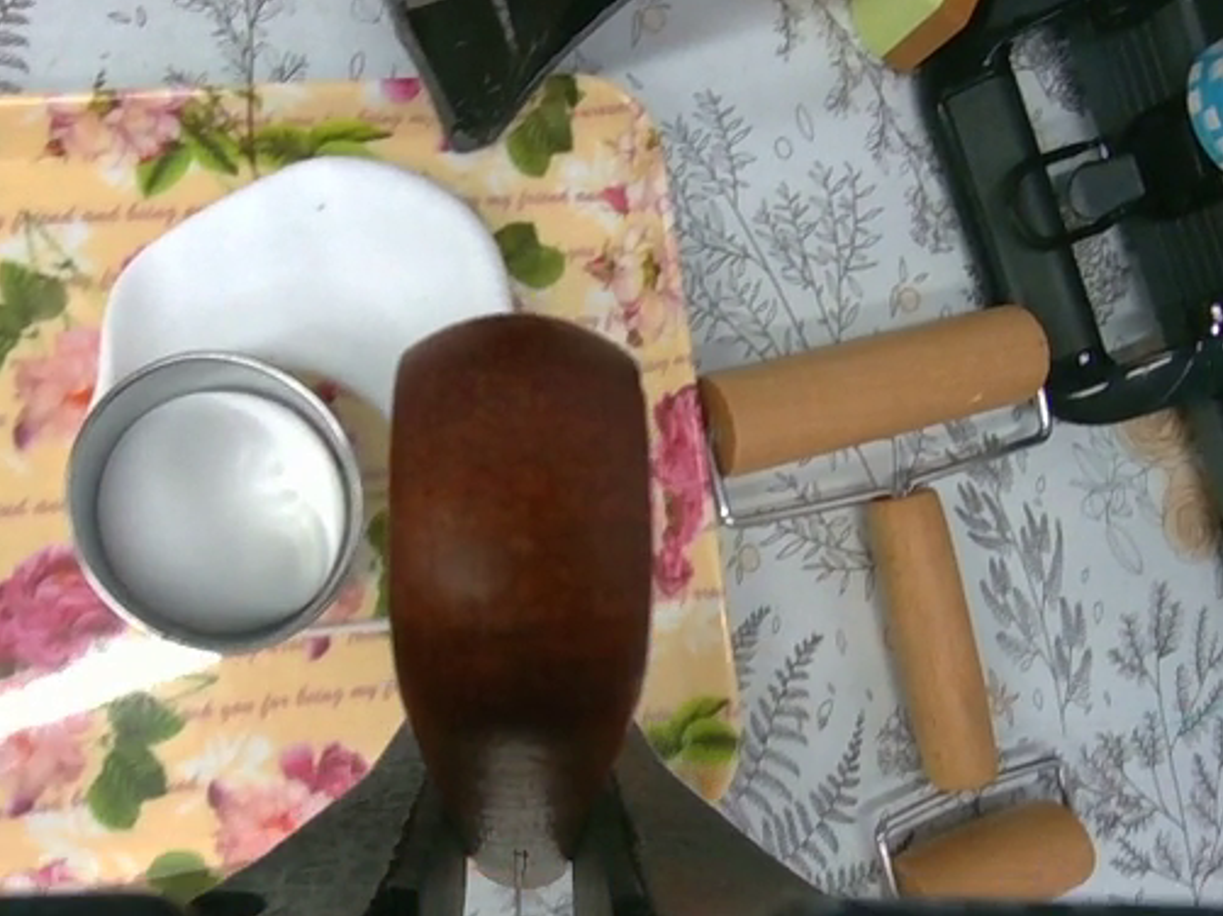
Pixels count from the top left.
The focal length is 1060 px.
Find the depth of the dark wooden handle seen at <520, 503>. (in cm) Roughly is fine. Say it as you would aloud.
six centimetres

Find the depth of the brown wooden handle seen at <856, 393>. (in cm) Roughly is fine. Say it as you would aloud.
thirty centimetres

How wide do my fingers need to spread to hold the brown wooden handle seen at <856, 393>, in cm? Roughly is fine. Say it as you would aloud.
three centimetres

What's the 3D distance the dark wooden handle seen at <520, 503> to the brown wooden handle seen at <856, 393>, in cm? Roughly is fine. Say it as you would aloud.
twenty-six centimetres

